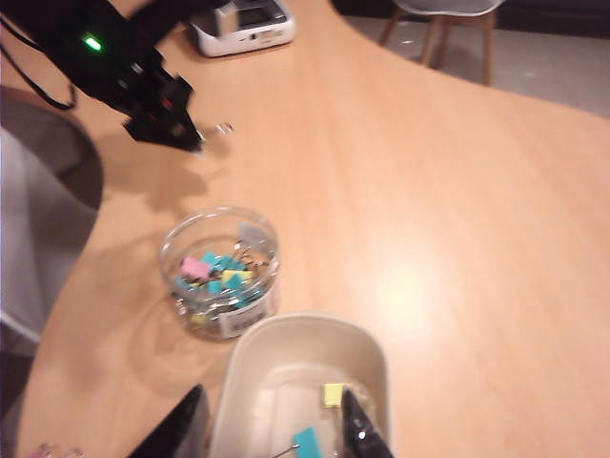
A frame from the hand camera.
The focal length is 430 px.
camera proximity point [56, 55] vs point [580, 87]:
point [56, 55]
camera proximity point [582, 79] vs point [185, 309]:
point [185, 309]
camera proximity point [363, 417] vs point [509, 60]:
point [363, 417]
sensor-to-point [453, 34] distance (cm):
275
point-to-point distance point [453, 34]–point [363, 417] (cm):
307
